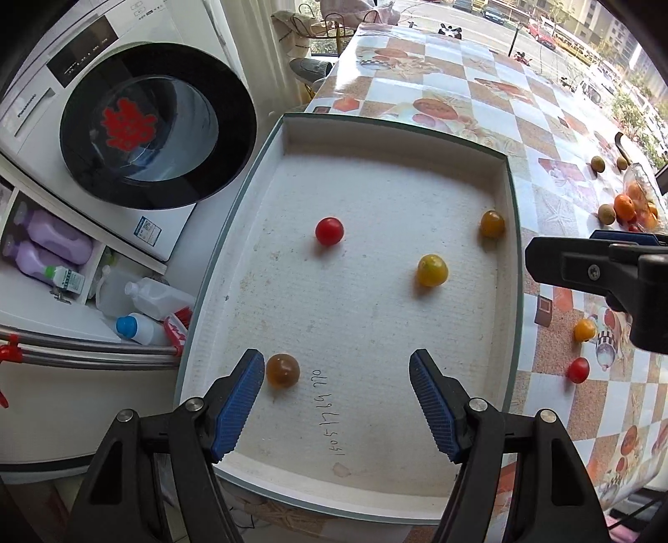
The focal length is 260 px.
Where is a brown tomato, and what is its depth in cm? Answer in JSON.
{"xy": [283, 370], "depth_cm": 14.9}
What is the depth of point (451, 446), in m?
0.061
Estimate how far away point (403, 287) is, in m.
0.176
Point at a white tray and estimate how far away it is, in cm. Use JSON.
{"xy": [512, 217], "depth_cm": 16.0}
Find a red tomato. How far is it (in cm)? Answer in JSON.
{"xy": [329, 231], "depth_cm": 17.4}
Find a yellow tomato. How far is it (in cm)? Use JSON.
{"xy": [432, 270], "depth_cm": 16.0}
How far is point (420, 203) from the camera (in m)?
0.195
